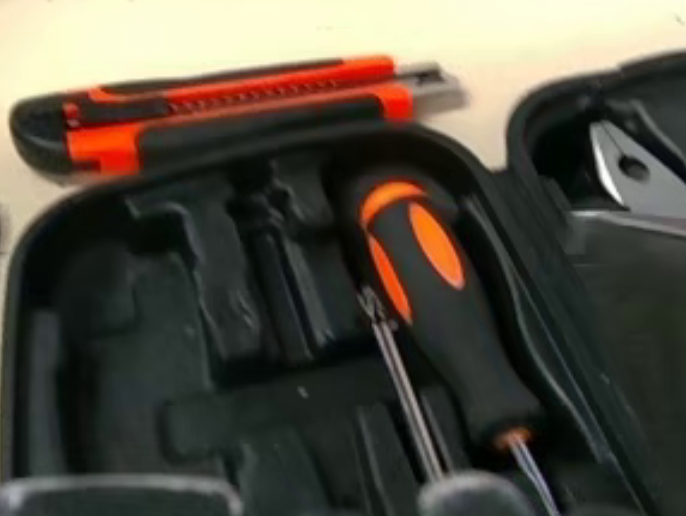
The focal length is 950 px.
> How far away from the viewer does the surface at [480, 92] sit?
Depth: 33.6 centimetres.
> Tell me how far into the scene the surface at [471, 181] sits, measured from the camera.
Close to 28.0 centimetres.
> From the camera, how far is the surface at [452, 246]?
Around 26.4 centimetres.
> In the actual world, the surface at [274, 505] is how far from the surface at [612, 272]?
It's about 13.9 centimetres.
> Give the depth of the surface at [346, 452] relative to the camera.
Roughly 23.6 centimetres from the viewpoint.
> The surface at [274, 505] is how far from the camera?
Roughly 21.8 centimetres from the viewpoint.
